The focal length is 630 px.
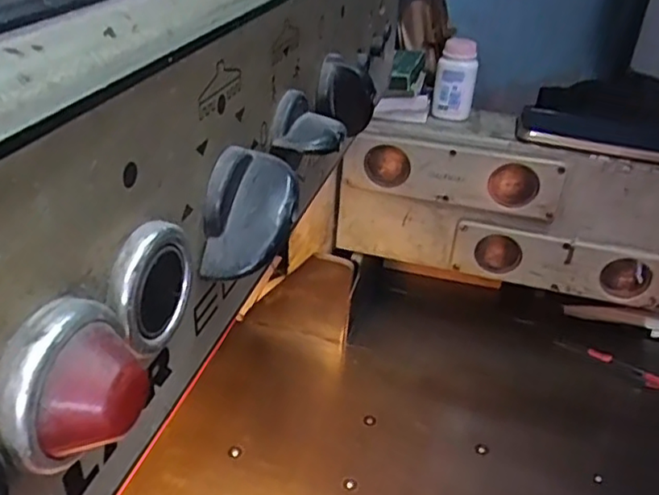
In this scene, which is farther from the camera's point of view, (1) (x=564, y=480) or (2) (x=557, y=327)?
(2) (x=557, y=327)

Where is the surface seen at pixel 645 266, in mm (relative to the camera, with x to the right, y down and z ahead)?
(345, 21, 691)

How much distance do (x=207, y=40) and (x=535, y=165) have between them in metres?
0.55

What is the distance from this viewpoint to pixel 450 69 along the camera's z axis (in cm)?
67.8

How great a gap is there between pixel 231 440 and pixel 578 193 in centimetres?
44.2

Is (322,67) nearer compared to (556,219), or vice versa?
(322,67)

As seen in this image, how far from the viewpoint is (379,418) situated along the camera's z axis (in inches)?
27.32

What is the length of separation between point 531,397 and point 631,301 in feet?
0.52

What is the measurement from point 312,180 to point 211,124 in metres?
0.14

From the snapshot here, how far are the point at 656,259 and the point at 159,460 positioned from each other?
0.56 m

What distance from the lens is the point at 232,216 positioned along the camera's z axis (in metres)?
0.20

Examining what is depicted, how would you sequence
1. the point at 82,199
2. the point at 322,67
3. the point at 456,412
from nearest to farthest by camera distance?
the point at 82,199, the point at 322,67, the point at 456,412

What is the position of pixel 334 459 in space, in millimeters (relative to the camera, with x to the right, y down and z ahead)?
(5, 218, 650)

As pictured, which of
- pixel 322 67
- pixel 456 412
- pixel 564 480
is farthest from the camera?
pixel 456 412

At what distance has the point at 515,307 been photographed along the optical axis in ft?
2.81

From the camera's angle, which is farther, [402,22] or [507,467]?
[402,22]

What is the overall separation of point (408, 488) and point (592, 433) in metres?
0.22

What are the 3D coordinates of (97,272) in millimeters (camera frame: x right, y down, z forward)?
(-53, 6, 145)

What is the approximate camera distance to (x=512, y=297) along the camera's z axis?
2.826ft

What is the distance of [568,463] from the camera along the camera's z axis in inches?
25.75

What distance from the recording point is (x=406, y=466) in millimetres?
648

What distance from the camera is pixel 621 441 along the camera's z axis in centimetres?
68.8

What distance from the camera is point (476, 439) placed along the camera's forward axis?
0.68m
